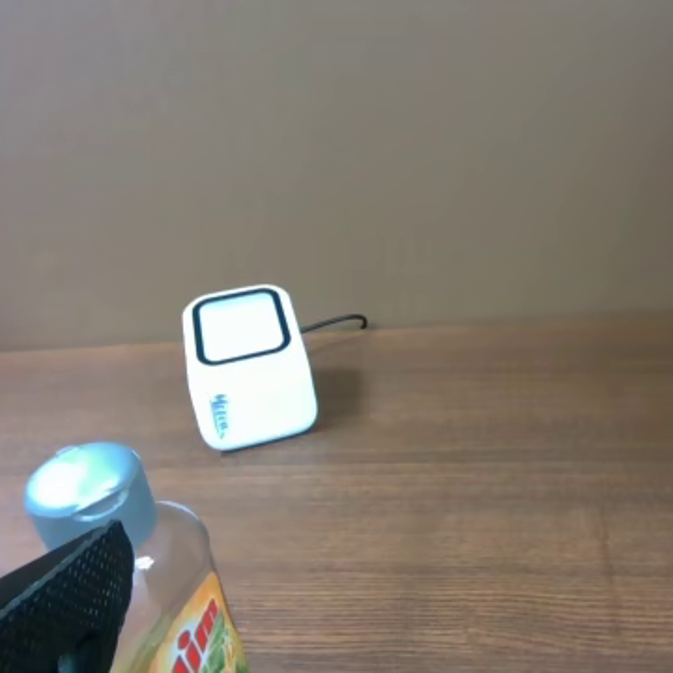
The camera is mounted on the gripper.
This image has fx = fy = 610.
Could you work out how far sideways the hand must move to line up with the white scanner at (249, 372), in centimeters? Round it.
Left: 13 cm.

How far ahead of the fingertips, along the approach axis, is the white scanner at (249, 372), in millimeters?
325 mm.

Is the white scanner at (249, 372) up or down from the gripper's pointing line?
Down.

